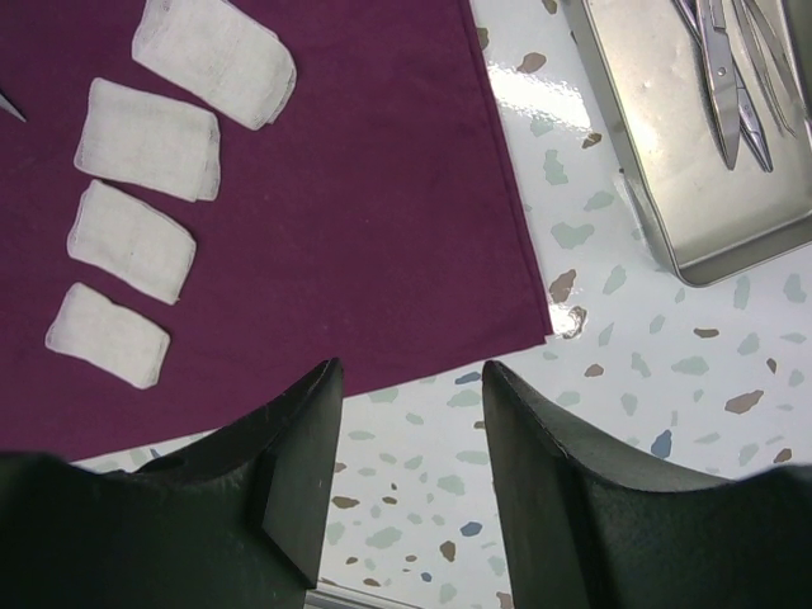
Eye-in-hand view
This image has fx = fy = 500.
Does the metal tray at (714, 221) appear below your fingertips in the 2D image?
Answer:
no
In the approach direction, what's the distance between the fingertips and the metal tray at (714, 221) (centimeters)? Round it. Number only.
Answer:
12
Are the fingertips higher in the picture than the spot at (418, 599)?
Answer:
yes
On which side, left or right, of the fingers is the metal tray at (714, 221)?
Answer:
right
